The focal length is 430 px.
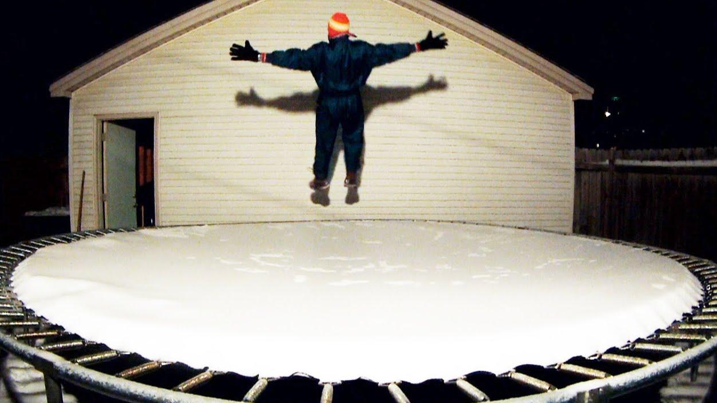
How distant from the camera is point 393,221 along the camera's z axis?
3.36 metres

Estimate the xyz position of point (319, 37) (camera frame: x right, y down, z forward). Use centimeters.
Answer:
(-43, -179, 472)

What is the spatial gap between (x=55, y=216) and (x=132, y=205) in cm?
306

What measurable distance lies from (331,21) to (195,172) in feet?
8.41

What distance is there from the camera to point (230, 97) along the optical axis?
4.71 meters

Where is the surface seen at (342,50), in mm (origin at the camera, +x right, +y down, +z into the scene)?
(-112, -1056, 3021)

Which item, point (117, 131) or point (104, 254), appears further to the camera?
point (117, 131)

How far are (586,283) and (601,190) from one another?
18.1 feet

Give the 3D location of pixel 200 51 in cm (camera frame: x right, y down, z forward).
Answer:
(-174, -165, 476)

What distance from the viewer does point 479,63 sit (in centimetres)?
494

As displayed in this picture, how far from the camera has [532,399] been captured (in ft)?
2.12

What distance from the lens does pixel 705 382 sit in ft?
5.24

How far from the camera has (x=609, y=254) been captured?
1.86 m

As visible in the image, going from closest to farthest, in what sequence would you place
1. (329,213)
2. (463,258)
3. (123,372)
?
(123,372) → (463,258) → (329,213)

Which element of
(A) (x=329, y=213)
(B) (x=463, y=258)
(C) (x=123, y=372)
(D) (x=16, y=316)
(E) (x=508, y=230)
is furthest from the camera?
(A) (x=329, y=213)

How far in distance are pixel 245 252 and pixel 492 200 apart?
3.75 m

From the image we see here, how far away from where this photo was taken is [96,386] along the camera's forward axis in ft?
2.28

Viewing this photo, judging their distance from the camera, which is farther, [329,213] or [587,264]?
[329,213]

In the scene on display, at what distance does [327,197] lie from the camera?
4628 mm

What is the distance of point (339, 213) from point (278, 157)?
90 cm

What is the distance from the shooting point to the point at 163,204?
4.85 metres

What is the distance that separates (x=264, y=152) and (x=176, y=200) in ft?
3.77

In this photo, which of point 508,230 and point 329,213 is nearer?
point 508,230
